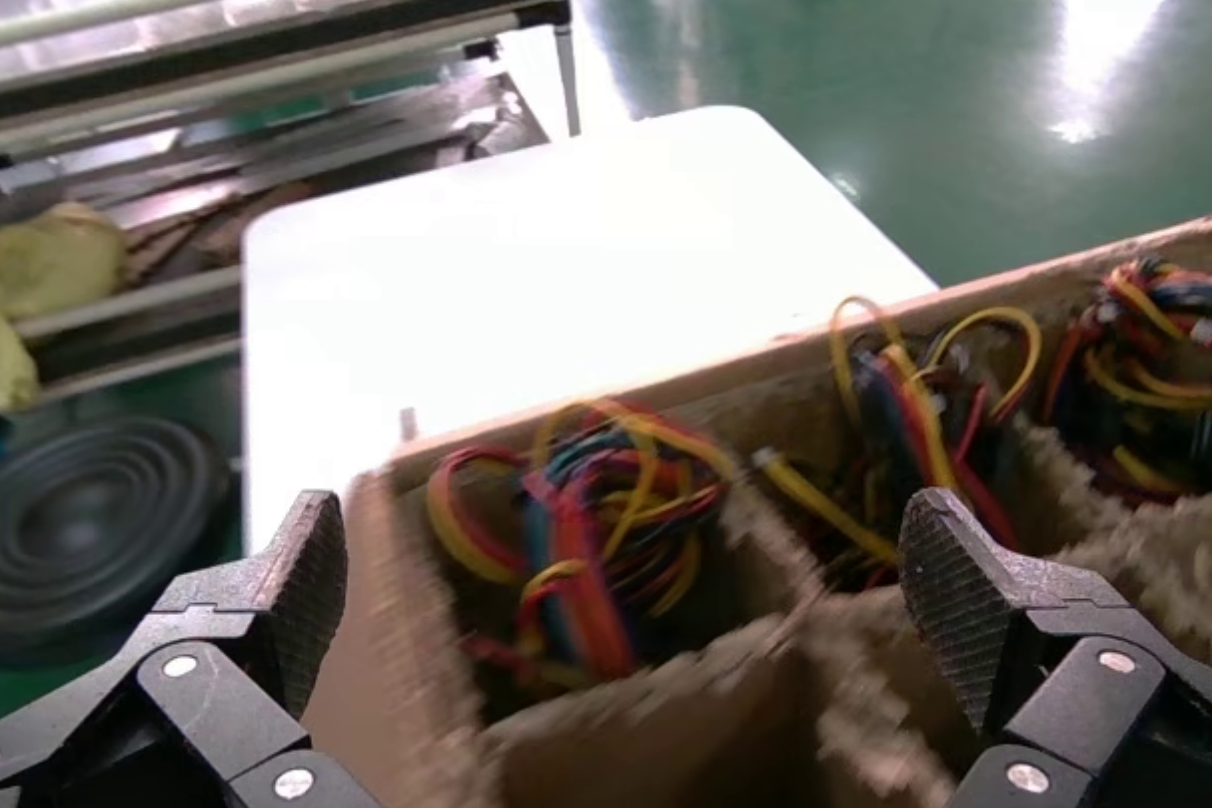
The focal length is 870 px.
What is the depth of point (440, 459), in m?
0.26
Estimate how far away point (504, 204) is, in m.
0.89
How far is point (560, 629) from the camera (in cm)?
23.3
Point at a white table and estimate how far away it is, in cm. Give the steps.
Pixel: (512, 262)
Opposite edges: (241, 389), (818, 169)
Size in pixels = √((818 − 241)² + (389 − 169)²) = 618 px
True size ≈ 58.1 cm
Distance from the camera = focal length × true size / size in pixels = 870 × 58.1 / 618 = 81.8 cm
